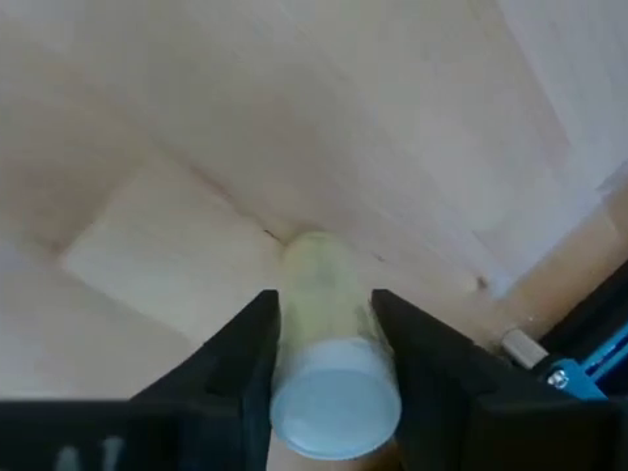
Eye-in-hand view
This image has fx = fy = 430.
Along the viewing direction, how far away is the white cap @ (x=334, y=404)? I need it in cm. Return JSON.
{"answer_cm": 8.2}

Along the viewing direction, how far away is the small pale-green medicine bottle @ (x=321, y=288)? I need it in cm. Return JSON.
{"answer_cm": 10.8}

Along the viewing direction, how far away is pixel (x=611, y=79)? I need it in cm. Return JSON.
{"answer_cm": 15.7}

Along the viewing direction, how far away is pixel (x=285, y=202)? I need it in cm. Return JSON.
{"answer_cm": 13.6}

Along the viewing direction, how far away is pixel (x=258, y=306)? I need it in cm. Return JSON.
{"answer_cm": 9.0}

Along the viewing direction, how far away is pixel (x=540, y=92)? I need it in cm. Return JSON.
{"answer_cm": 14.9}

